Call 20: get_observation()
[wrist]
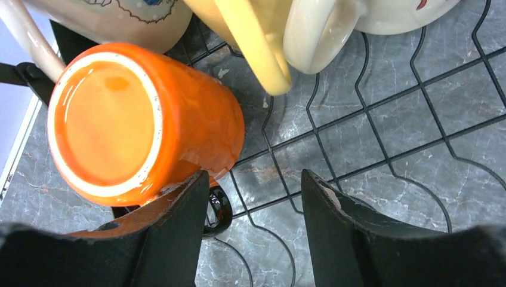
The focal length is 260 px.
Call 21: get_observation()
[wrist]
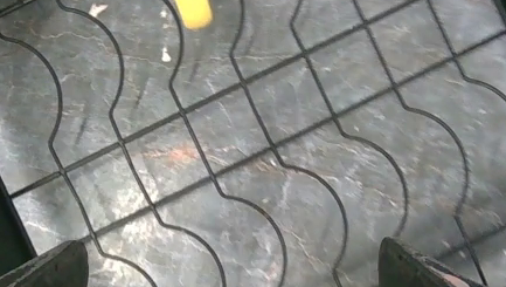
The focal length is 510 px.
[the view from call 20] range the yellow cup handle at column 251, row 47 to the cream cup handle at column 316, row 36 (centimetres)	3.1
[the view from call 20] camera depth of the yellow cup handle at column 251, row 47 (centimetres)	12.3
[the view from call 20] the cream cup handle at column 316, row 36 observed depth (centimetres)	11.3
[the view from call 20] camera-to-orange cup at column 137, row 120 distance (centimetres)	11.9
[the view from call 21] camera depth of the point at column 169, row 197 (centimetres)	27.6
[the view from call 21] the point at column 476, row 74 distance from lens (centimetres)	28.9
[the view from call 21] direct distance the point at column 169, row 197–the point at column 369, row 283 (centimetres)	12.2
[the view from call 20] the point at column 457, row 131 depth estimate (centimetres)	17.6
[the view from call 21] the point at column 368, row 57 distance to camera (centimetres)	29.4
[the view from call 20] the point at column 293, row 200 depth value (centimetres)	21.0
